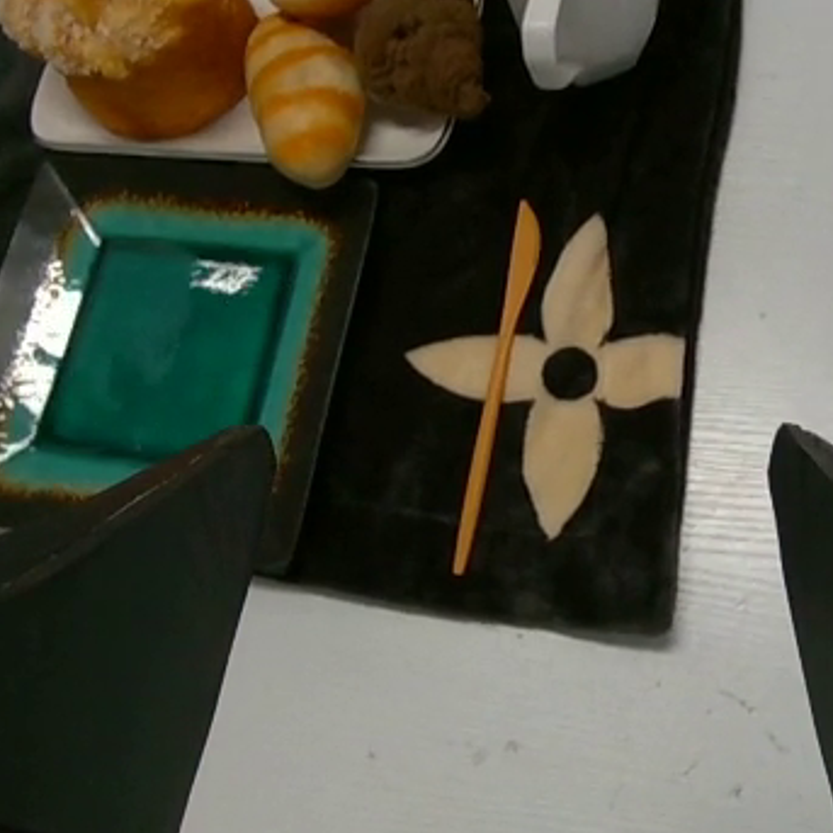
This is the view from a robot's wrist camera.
1. The bread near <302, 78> is the destination. Which way should the teal plate near <173, 297> be pushed: left or right?
Right
2. Quick check: is the bread less than 0.088m wide? Write 1 for yes and 0 for no.
1
3. Should the teal plate near <173, 297> go down or up in the frame in order to reach the bread?
Up
